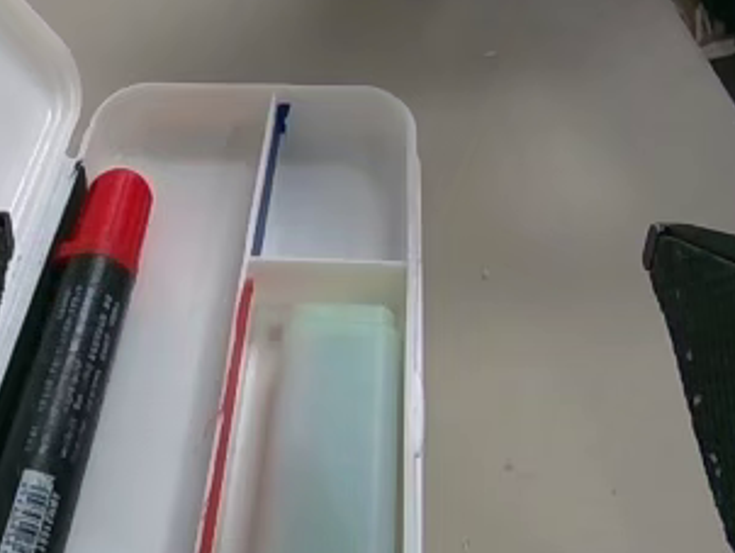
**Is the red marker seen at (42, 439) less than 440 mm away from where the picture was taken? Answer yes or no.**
Yes.

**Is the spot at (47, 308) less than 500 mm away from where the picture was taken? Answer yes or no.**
Yes.

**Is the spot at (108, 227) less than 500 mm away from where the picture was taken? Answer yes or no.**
Yes.

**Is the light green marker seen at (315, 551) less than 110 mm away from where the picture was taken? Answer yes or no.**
No.

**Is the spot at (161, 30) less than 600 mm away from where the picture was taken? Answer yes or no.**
Yes.

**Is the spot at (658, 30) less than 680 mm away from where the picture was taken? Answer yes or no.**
Yes.

